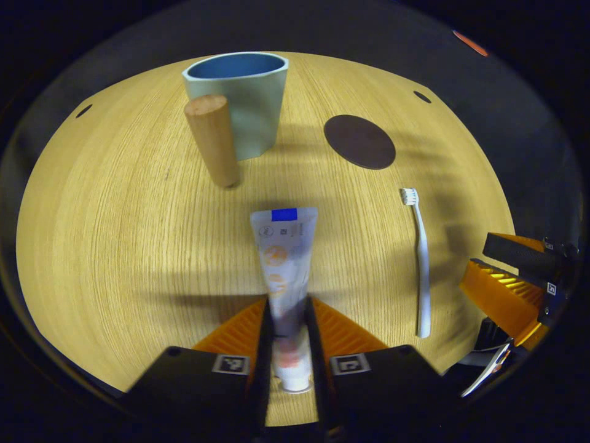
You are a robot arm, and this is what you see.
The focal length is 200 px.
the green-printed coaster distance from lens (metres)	Green-printed coaster not found
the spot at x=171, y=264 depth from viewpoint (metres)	0.133
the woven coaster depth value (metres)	No woven coaster visible
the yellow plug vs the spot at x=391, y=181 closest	Not visible
